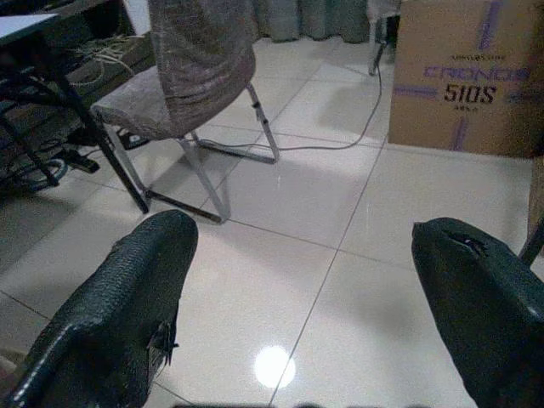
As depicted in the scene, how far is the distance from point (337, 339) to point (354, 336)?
0.143ft

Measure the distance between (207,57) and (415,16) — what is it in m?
0.65

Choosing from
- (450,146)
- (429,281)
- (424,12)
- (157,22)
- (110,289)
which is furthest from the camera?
(450,146)

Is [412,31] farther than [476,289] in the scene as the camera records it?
Yes

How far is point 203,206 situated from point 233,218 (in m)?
0.14

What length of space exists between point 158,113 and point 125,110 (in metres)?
0.14

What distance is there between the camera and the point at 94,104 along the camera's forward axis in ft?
3.66

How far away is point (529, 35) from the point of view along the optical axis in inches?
37.71

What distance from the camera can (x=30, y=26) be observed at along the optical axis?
2.716ft

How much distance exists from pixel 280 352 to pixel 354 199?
0.56 m

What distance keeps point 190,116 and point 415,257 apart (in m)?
0.94

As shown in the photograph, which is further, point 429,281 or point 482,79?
point 482,79

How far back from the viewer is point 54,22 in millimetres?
879

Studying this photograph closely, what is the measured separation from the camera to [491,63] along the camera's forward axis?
1.04 metres

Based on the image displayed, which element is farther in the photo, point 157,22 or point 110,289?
point 157,22

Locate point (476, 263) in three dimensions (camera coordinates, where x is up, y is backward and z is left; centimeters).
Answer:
(-1.2, -7.2, -4.2)

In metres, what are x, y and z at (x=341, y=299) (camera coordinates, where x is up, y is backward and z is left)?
(-0.261, -0.942, -0.179)

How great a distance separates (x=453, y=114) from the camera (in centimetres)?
120.4

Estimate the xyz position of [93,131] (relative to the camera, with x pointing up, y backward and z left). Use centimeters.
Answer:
(22.9, -108.2, 57.4)

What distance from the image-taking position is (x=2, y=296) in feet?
3.87

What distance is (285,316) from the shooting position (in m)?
0.94

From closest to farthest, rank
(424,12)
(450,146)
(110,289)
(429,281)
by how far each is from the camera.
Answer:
(110,289) < (429,281) < (424,12) < (450,146)

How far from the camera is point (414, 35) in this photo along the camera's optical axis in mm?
1083
